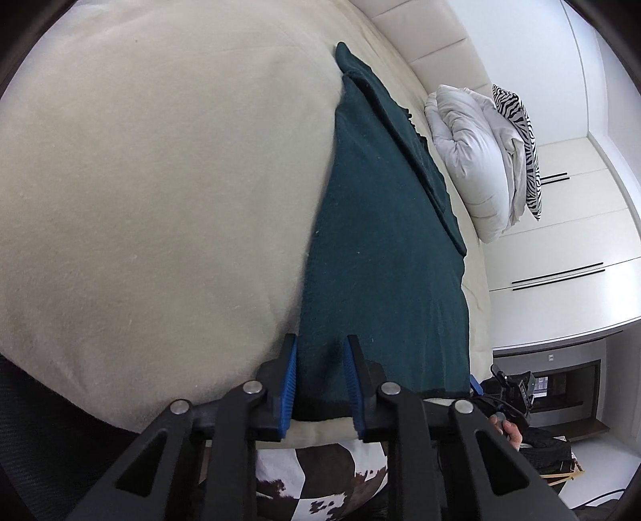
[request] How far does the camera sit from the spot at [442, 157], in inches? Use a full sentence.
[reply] Seen from the camera, the spot at [442, 157] lies at a depth of 28.2 in.
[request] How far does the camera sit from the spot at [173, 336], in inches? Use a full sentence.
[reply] Seen from the camera, the spot at [173, 336] lies at a depth of 2.9 in.
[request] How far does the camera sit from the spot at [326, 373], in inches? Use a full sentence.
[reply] Seen from the camera, the spot at [326, 373] lies at a depth of 4.9 in.
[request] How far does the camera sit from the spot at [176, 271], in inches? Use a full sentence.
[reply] Seen from the camera, the spot at [176, 271] lies at a depth of 3.1 in.
